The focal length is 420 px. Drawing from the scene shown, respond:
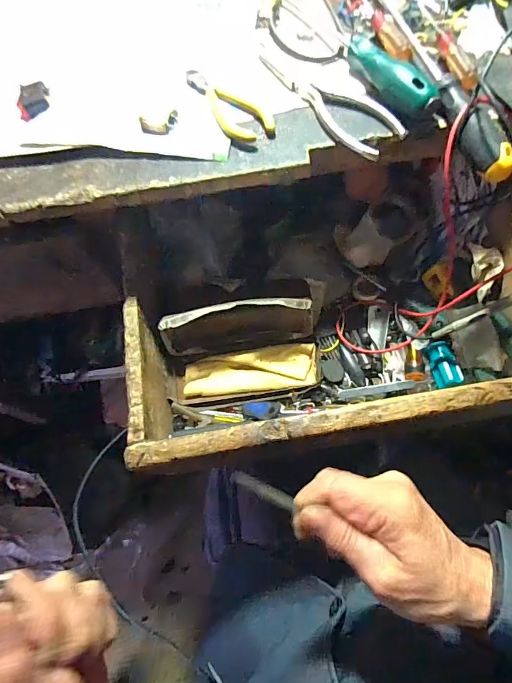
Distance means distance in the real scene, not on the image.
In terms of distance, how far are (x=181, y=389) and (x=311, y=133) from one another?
27.5 centimetres

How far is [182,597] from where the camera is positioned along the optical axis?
96.4 cm

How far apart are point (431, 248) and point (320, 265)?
12.2cm

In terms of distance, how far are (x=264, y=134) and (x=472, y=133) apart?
16.0cm

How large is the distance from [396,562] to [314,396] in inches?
8.86

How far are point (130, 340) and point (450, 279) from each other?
33.1 cm

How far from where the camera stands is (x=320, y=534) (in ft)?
0.862

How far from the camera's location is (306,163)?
0.337 meters

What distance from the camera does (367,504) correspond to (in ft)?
0.825

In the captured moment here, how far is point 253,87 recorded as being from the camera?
0.368 m

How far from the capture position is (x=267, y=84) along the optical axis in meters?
0.369

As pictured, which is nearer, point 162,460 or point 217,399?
point 162,460

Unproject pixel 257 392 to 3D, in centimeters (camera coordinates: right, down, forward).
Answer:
(0.4, 5.6, 45.9)

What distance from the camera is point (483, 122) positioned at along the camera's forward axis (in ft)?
1.000

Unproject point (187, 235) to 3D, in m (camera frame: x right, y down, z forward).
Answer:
(-0.069, -0.111, 0.454)

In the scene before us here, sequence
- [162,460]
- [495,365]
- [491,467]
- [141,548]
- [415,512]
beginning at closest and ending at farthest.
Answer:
[415,512]
[162,460]
[495,365]
[491,467]
[141,548]

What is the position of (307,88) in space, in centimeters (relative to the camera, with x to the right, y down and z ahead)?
(4.5, -21.1, 35.8)

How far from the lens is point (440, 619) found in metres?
0.246

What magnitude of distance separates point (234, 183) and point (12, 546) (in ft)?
3.026

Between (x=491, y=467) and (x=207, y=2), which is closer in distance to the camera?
(x=207, y=2)

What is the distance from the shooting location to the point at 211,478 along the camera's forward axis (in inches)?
39.52

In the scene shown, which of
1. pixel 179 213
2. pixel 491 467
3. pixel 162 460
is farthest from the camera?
pixel 491 467

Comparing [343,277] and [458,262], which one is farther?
[343,277]
